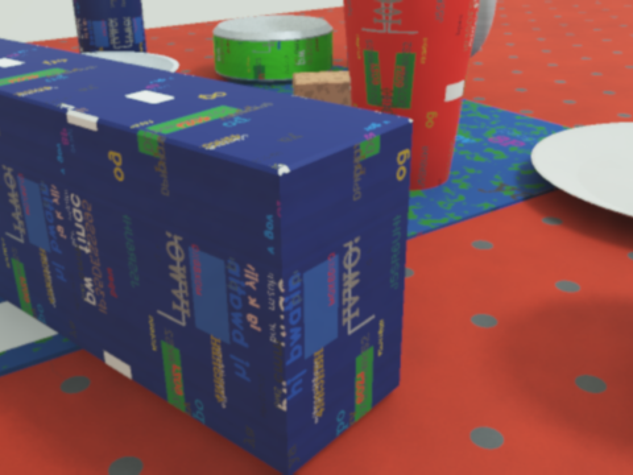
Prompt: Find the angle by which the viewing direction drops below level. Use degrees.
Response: 25°

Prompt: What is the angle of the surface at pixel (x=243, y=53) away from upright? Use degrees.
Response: 0°

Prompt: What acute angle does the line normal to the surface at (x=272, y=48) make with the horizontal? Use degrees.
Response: 0°

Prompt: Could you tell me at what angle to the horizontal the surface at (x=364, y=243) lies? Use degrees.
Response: 90°

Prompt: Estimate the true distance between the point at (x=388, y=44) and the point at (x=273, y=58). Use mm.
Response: 209 millimetres

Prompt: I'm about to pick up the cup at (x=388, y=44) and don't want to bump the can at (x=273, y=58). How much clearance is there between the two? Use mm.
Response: 159 millimetres

